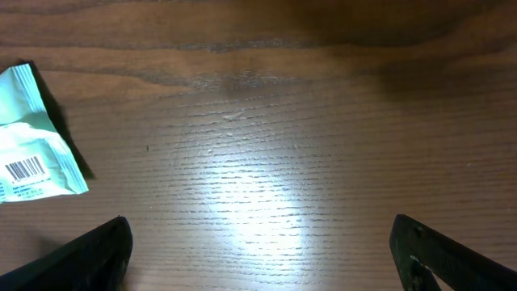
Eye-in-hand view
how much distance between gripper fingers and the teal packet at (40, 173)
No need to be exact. 0.16 metres.
